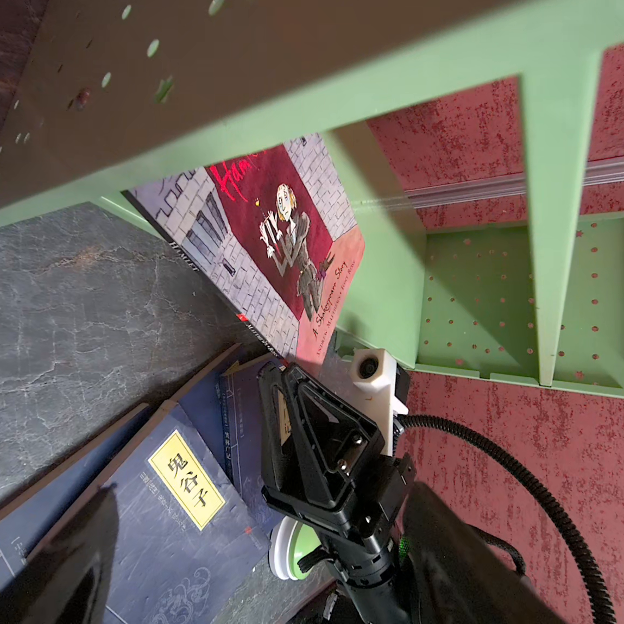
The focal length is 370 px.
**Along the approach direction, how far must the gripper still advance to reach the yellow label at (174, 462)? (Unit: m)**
0.147 metres

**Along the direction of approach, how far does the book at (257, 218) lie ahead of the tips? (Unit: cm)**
14.9 centimetres

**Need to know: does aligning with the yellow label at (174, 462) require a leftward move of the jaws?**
yes

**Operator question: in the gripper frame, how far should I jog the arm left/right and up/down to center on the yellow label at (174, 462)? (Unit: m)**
0.072 metres left / 0.161 metres down

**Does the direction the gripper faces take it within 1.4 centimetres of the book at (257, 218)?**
no

